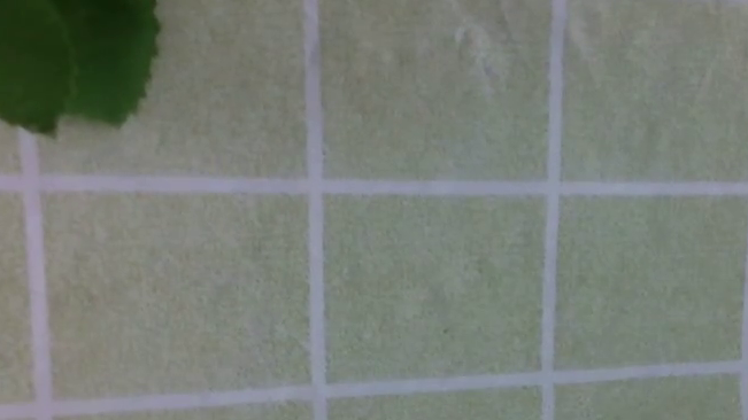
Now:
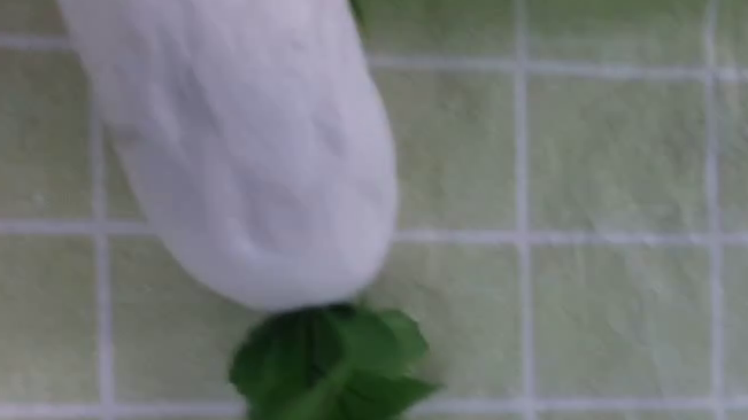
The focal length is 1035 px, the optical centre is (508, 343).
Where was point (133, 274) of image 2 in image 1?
out of view
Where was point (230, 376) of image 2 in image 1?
out of view
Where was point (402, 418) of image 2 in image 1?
out of view
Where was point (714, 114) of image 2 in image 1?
out of view
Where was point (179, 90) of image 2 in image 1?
out of view
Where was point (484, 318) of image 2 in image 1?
out of view
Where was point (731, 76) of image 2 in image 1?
out of view
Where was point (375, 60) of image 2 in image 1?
out of view
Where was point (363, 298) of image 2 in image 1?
out of view
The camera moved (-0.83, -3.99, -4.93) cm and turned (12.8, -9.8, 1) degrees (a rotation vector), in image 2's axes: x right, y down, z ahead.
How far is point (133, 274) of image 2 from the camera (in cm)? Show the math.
In image 1: out of view, so can't triangulate
Estimated depth ≈ 23.3 cm
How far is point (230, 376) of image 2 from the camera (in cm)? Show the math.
In image 1: out of view, so can't triangulate
Estimated depth ≈ 23.0 cm
